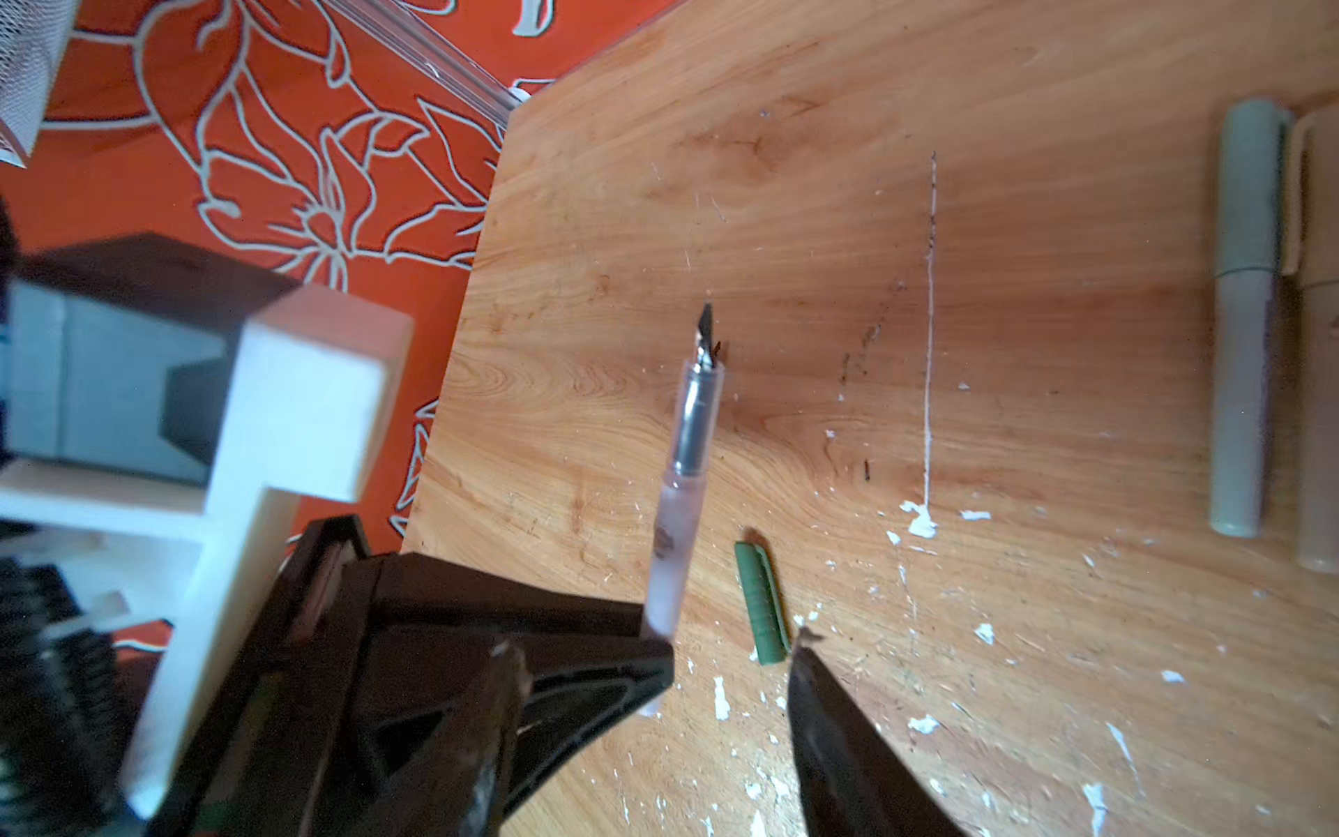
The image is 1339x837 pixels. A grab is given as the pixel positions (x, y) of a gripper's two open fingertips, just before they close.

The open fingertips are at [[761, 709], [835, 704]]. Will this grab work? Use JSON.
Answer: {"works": false, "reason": "misses"}

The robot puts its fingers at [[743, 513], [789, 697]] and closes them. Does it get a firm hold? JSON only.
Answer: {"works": true}

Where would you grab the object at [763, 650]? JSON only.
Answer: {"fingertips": [[755, 520], [773, 687]]}

